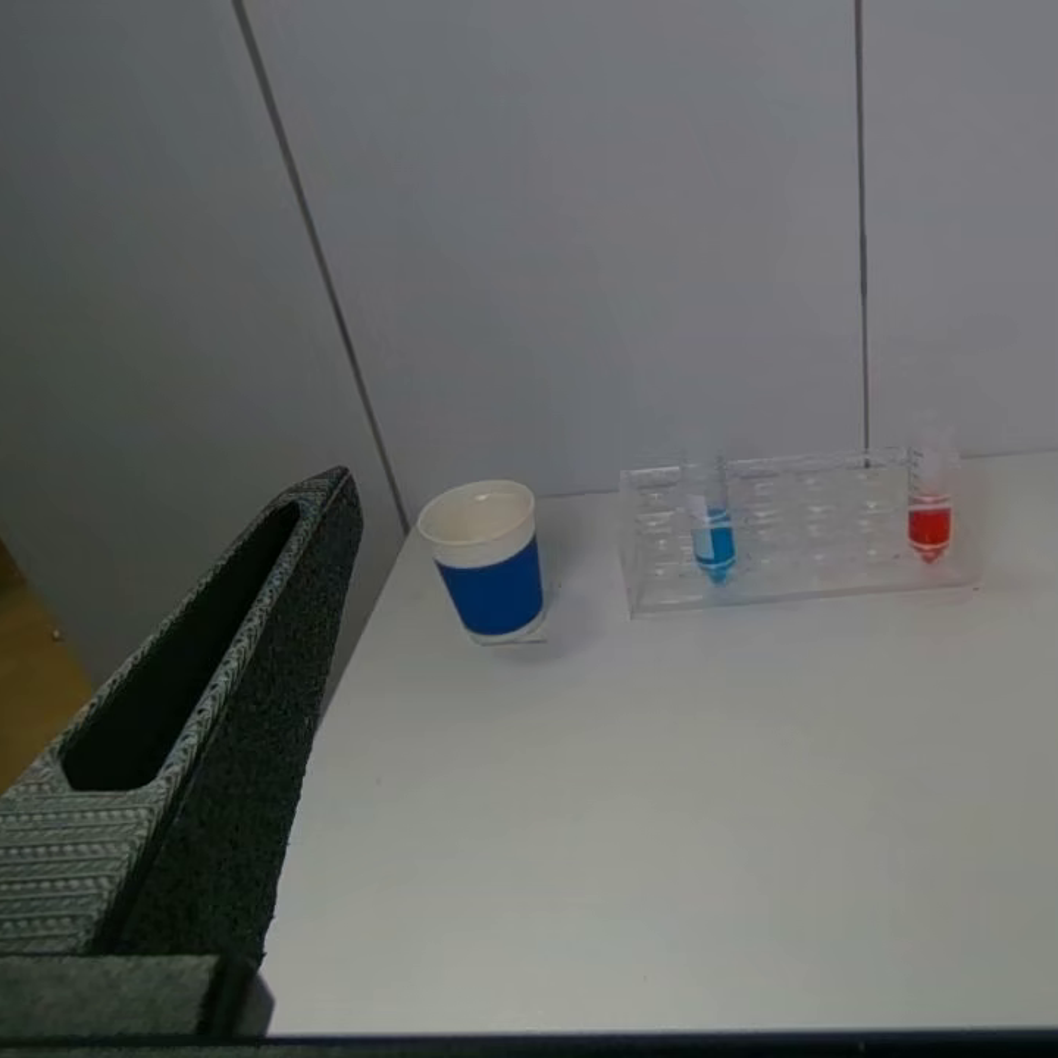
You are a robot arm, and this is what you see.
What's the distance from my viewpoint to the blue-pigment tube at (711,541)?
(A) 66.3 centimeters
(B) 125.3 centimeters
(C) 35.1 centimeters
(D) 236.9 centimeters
(A) 66.3 centimeters
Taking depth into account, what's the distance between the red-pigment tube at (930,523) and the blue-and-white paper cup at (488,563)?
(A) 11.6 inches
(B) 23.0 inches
(A) 11.6 inches
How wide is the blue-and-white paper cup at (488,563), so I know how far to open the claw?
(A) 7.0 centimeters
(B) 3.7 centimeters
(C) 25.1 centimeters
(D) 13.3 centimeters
(A) 7.0 centimeters
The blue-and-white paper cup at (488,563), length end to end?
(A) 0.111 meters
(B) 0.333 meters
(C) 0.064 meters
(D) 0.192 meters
(A) 0.111 meters
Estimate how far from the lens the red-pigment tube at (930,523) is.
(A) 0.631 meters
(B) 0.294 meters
(A) 0.631 meters
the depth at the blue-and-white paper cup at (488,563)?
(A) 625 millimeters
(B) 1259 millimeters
(A) 625 millimeters
